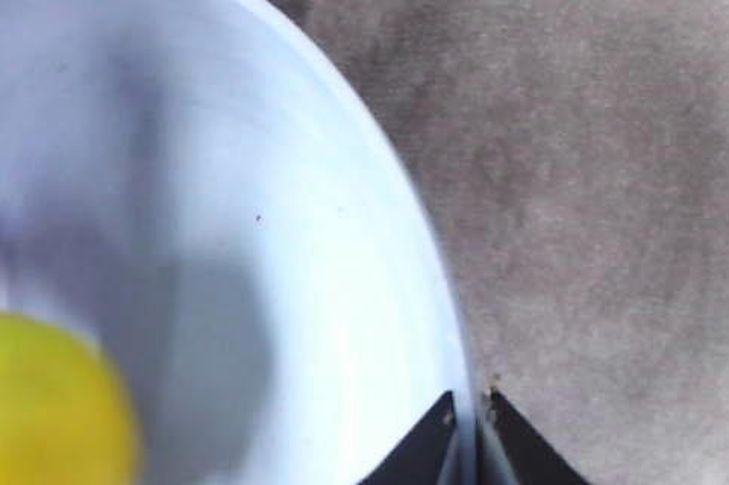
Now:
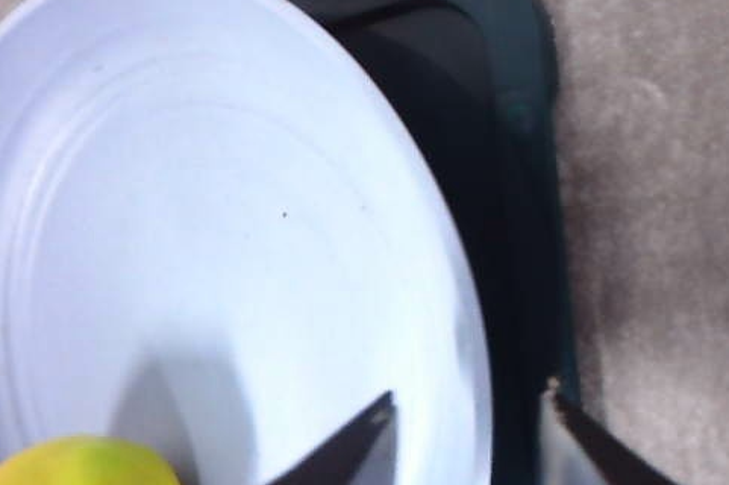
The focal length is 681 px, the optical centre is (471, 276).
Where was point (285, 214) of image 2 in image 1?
out of view
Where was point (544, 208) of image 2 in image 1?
out of view
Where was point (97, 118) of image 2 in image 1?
out of view
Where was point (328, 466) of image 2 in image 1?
on the gripper
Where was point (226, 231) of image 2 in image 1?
out of view
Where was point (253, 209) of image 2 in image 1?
out of view
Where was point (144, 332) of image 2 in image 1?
out of view
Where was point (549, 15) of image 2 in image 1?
out of view
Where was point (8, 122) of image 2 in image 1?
out of view
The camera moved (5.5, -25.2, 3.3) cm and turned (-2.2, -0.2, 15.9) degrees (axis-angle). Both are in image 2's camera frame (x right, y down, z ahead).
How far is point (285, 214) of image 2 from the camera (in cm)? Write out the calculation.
In image 1: out of view, so can't triangulate
Depth ≈ 16.9 cm
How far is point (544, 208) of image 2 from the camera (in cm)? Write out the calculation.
In image 1: out of view, so can't triangulate
Depth ≈ 14.3 cm
